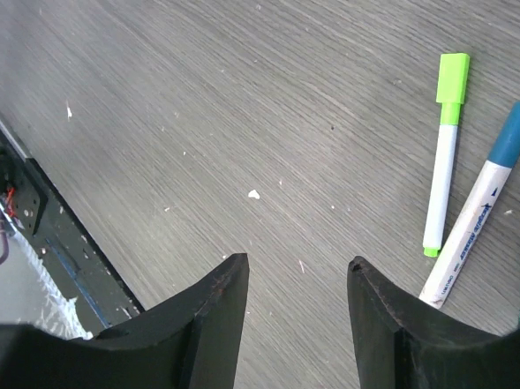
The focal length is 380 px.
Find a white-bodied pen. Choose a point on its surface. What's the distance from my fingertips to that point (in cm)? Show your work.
Where the fingertips would meet: at (294, 262), depth ≈ 14.9 cm
White-bodied pen: at (454, 62), depth ≈ 18.8 cm
Ahead = object depth - fingertip depth = 18.8 - 14.9 = 3.9 cm
Right of the fingertips ≈ 7.8 cm
Down from the fingertips ≈ -9.5 cm
Straight-line distance = √(ahead² + right² + down²) = √(3.9² + 7.8² + (-9.5)²) = 12.9 cm
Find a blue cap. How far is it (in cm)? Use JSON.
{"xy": [518, 125], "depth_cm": 18.0}
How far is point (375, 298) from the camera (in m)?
0.10
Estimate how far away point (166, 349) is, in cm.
6.4
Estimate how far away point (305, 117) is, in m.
0.25
